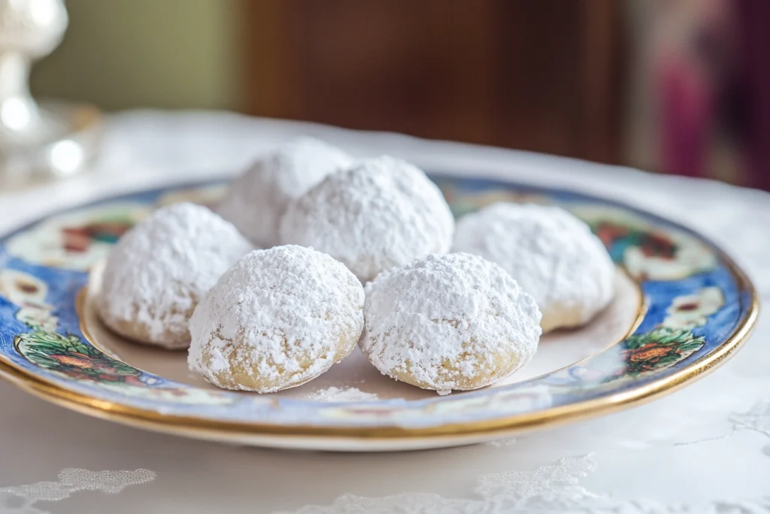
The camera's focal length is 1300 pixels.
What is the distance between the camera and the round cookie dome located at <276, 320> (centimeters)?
28.1
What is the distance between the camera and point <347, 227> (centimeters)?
31.6
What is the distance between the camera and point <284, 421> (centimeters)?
24.8
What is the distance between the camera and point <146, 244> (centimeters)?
32.4
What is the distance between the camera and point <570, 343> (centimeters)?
32.5
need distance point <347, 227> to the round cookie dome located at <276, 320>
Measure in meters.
0.043
